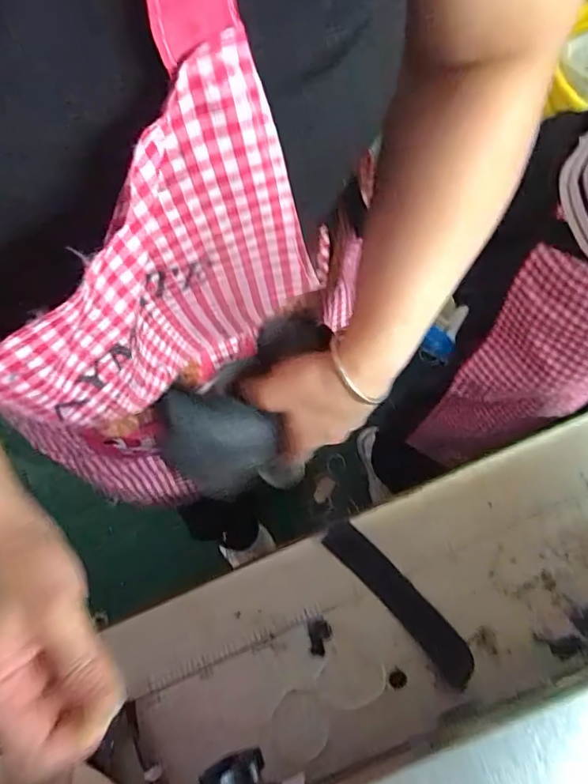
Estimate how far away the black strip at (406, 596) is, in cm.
48.4
